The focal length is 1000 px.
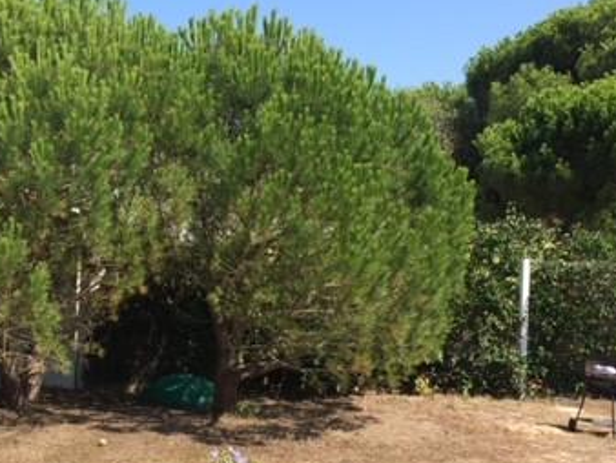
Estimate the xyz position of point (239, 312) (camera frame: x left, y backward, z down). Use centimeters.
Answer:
(60, -877, 71)

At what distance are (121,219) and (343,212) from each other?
6.25ft

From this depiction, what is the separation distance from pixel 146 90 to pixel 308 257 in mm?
2160

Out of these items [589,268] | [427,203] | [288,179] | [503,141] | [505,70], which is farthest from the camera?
[505,70]

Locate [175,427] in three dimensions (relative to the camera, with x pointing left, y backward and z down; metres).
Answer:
(1.25, -9.33, 1.85)

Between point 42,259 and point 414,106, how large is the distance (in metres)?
4.03

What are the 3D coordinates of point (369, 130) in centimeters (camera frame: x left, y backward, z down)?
(-54, -901, -89)

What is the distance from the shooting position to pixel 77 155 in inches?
313

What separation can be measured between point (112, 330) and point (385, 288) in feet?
13.7

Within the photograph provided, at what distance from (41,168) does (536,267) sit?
7.16 meters

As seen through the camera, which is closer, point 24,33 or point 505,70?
point 24,33

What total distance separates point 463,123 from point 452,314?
1981 cm

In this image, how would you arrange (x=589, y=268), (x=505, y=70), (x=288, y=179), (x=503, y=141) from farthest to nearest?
(x=505, y=70) > (x=503, y=141) > (x=589, y=268) > (x=288, y=179)

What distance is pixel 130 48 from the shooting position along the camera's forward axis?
30.3 feet

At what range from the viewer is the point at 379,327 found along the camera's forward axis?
29.0 feet

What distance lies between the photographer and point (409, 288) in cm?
881

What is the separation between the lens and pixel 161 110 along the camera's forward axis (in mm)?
8829

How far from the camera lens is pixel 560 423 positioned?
35.7 ft

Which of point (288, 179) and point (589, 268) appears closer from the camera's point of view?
point (288, 179)

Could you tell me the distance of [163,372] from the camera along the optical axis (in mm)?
11538

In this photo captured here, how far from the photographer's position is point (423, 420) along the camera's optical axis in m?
10.5

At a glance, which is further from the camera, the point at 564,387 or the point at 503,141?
the point at 503,141

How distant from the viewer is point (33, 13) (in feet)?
30.5
